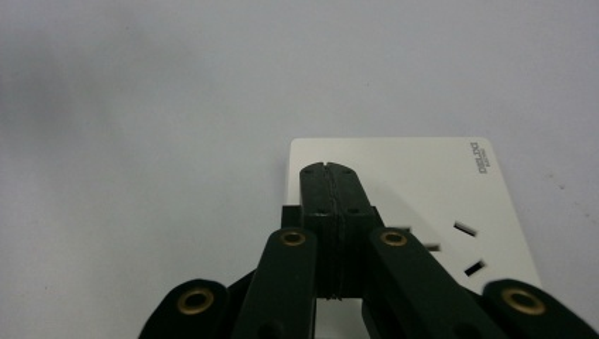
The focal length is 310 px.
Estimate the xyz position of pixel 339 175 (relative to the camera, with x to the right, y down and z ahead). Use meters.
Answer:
(0.012, 0.002, 0.092)

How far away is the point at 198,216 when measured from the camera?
14.4 cm

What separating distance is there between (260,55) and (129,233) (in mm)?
131

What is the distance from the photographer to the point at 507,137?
6.16 inches

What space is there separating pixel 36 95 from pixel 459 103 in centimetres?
25.9

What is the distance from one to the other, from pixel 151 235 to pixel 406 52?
0.18 m

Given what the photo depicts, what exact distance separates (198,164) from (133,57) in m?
0.11

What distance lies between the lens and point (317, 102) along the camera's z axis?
0.580 ft

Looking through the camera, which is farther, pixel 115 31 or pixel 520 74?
pixel 115 31

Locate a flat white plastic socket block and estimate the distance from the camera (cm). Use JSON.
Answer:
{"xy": [425, 191], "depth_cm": 11.7}

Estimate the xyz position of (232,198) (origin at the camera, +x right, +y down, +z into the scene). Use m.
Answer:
(-0.032, 0.014, 0.148)

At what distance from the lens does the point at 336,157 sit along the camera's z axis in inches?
5.04

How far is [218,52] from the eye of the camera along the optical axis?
0.20 metres

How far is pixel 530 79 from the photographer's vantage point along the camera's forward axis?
0.18m

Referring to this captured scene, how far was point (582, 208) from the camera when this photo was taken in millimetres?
135

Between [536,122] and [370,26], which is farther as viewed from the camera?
[370,26]

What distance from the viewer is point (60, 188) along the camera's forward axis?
15.7cm

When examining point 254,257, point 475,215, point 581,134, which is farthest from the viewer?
point 581,134
